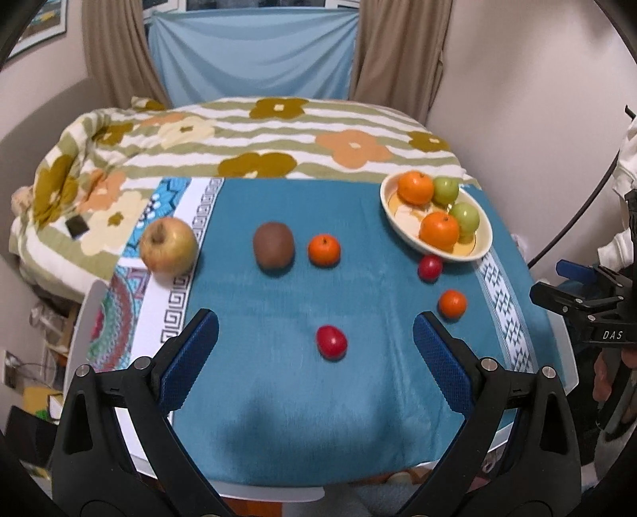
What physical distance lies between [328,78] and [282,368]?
1.617 m

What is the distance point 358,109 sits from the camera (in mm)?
1079

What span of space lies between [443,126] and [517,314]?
127.1cm

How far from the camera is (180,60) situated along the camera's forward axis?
1030 millimetres

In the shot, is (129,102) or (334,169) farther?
(129,102)

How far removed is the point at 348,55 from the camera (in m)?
1.195

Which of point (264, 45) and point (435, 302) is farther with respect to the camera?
point (264, 45)

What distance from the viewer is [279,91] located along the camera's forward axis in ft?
4.403

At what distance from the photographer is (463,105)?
95.8cm

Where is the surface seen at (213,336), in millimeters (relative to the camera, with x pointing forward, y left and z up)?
(100, 47, -43)

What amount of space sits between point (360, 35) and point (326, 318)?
149.6 cm

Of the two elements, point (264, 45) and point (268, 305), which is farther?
point (264, 45)

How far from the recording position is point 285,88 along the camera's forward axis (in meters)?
1.332

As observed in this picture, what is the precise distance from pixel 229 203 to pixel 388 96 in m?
1.423

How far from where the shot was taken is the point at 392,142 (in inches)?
36.45

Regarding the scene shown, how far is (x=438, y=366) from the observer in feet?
0.260

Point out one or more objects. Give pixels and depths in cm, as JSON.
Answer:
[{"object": "yellow apple", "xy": [168, 246], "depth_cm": 22.8}, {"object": "kiwi", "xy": [274, 246], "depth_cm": 27.1}, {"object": "flowered quilt", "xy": [279, 135], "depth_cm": 86.8}, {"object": "small mandarin", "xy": [324, 249], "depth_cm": 28.2}, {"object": "red fruit", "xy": [331, 341], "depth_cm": 21.4}]

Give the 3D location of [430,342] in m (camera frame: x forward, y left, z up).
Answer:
(0.089, -0.048, -0.041)
